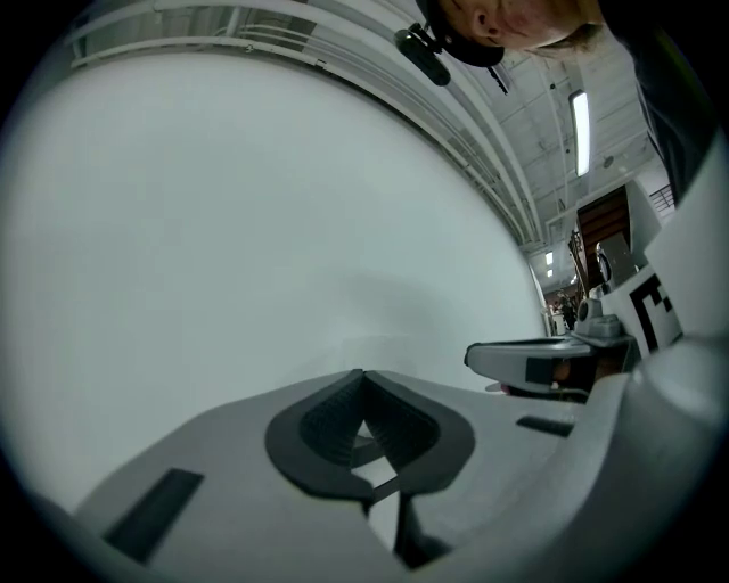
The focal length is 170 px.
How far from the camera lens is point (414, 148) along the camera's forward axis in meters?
0.728

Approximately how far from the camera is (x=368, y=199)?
0.361 m

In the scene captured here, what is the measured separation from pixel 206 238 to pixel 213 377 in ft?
0.565

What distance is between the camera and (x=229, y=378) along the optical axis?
15.0 centimetres

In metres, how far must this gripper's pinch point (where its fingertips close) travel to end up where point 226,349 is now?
0.172

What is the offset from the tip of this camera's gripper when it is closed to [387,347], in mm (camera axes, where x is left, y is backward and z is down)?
(-31, -162, 42)

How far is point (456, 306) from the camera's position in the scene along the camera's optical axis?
0.434 meters

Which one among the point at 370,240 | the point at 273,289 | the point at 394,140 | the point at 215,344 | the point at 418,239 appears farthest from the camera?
the point at 394,140

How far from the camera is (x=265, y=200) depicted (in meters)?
0.232

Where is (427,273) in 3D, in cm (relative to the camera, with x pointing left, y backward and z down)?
(-15.2, -39.6, -3.8)

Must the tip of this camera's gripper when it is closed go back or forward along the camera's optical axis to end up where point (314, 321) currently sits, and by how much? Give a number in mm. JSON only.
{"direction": "forward", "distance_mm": 114}

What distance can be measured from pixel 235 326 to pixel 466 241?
78.5 cm

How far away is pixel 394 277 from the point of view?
1.080 feet

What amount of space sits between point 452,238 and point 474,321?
29.7 centimetres

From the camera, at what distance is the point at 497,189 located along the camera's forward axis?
1596 millimetres

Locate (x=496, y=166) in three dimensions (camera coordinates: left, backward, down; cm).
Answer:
(-129.8, -122.7, -121.3)

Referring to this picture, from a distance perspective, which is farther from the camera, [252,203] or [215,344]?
[252,203]

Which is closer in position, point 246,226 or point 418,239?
point 246,226

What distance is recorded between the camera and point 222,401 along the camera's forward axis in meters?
0.138

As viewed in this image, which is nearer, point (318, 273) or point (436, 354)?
point (318, 273)

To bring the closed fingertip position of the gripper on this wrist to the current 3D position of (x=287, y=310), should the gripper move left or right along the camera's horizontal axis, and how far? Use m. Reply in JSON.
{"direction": "left", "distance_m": 0.106}

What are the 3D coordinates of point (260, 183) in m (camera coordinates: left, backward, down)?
(0.173, -0.234, -0.176)

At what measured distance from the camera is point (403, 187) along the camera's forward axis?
1.567ft

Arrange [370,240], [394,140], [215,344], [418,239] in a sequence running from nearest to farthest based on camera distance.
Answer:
1. [215,344]
2. [370,240]
3. [418,239]
4. [394,140]

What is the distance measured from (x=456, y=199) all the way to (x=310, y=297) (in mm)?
912

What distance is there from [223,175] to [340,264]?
24.8cm

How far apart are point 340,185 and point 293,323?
0.294 m
